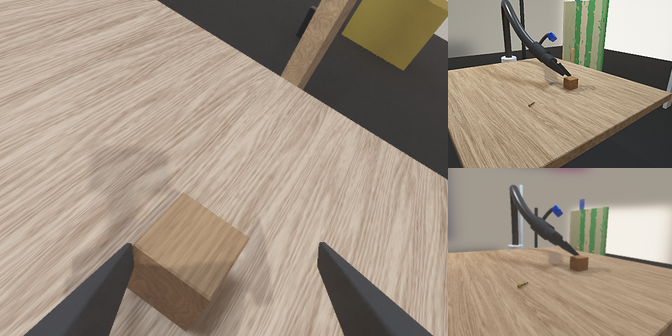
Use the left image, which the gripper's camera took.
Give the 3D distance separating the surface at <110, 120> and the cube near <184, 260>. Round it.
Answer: Best guess: 14 cm.
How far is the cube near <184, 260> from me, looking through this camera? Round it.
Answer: It's about 15 cm away.
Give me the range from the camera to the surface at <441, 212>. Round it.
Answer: 32 cm or so.
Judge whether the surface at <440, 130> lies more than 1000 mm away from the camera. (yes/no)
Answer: Yes.
